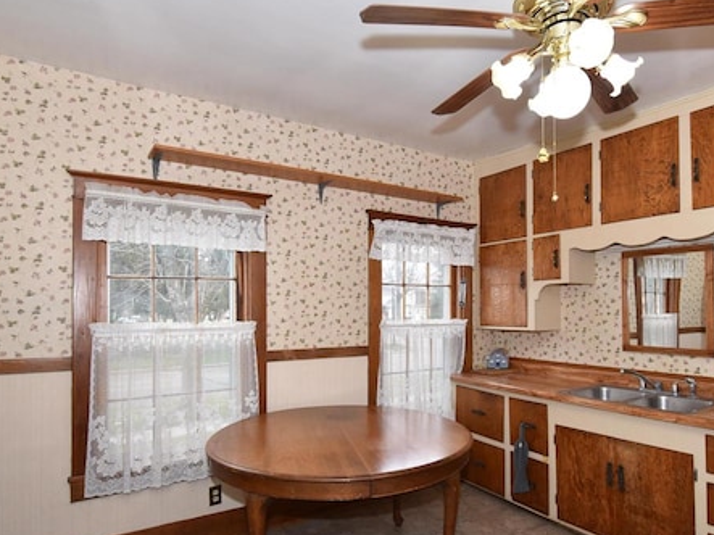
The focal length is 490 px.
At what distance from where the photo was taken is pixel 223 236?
9.56 ft

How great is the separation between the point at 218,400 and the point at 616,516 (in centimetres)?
231

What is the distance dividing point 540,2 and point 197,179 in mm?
2166

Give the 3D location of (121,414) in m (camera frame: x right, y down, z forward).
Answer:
(-1.20, 0.77, 2.61)

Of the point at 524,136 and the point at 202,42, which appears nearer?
the point at 202,42

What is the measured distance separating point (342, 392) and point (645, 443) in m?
1.85

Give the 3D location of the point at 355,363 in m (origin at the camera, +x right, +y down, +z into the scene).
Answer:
(0.00, 0.67, 3.35)

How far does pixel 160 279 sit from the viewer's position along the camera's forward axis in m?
2.82

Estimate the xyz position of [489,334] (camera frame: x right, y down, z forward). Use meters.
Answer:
(1.12, 0.56, 3.97)

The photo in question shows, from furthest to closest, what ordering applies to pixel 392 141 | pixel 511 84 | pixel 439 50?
pixel 392 141
pixel 439 50
pixel 511 84

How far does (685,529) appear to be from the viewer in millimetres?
2155

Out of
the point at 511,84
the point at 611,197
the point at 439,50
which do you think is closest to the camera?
the point at 511,84

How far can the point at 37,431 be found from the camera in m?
2.50

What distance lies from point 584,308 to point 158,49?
2996 millimetres

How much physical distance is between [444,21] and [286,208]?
1977 millimetres

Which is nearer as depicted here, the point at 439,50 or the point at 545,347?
the point at 439,50

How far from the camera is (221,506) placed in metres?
2.86

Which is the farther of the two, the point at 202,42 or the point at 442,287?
the point at 442,287

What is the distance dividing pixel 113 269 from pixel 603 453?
2.84 meters

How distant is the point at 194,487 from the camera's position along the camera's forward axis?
2.80 meters

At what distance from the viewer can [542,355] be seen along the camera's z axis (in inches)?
142

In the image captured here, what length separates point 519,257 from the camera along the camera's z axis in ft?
11.5

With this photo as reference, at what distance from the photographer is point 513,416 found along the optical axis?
3104mm
